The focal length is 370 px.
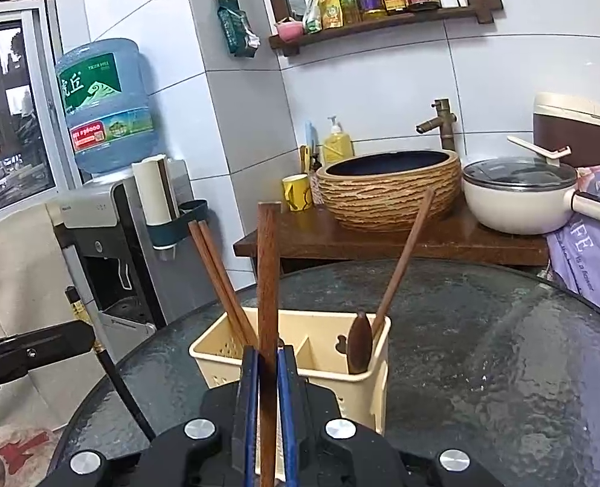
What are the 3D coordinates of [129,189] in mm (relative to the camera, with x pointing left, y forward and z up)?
(437, 884, 144)

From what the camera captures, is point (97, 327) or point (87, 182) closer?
point (87, 182)

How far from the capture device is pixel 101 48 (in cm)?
80.8

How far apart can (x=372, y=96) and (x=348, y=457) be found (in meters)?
1.221

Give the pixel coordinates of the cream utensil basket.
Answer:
[313, 354]

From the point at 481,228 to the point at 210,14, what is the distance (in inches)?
36.72

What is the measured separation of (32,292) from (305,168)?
3.255ft

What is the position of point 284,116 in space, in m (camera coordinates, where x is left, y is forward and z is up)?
(0.047, 1.264, 0.450)

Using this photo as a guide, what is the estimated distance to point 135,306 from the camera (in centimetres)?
105.7

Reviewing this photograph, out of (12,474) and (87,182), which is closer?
(12,474)

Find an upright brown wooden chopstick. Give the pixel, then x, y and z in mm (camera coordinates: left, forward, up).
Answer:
(266, 281), at (10, 116, -12)

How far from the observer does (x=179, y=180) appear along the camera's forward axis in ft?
3.479

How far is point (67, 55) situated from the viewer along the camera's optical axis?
0.793 meters

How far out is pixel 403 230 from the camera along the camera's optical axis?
2.806ft

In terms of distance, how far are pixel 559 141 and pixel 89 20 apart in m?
1.542

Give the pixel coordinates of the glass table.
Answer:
(507,354)

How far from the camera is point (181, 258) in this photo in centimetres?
106.5

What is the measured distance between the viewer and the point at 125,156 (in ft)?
3.102

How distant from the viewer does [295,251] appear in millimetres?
934

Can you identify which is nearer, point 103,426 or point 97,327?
point 103,426
